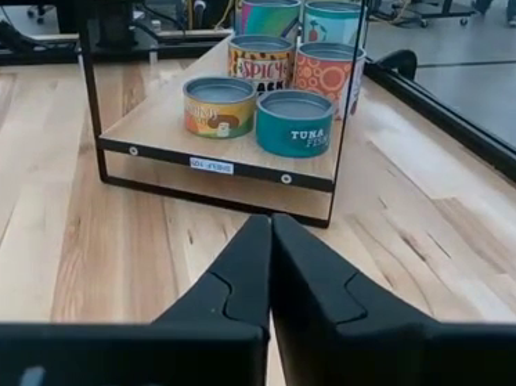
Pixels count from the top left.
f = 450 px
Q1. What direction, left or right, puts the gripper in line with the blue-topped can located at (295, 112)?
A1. right

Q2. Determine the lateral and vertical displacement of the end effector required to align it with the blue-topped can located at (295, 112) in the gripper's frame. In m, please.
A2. right by 0.048 m, down by 0.040 m

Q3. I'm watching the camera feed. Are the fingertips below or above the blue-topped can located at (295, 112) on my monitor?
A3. below

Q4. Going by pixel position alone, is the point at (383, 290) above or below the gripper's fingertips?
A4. below

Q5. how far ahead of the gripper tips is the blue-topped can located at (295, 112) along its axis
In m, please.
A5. approx. 0.271 m

